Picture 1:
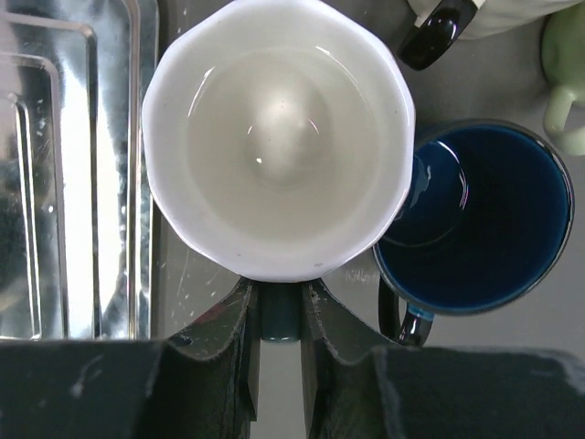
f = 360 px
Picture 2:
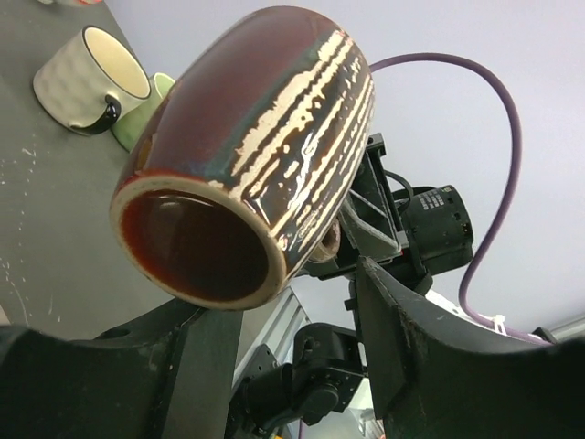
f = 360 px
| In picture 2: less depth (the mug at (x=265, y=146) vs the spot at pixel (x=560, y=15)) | the mug at (x=265, y=146) |
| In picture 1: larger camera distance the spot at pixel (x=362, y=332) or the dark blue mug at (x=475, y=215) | the dark blue mug at (x=475, y=215) |
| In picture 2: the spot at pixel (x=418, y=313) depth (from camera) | 8.6 cm |
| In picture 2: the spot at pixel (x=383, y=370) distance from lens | 9.8 cm |
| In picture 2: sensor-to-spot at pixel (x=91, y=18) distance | 56.5 cm |
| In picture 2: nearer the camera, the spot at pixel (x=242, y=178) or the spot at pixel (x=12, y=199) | the spot at pixel (x=242, y=178) |
